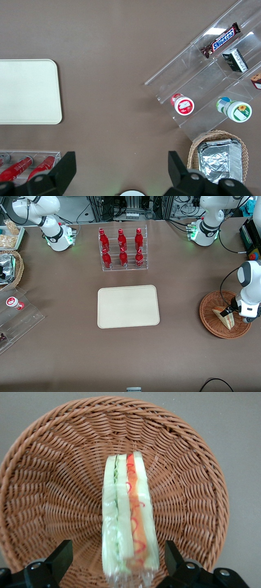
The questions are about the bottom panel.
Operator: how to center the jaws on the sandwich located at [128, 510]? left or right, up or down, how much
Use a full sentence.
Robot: To face the sandwich located at [128, 510] head-on, the hand should translate 0.4 in to the right and 1.4 in up.
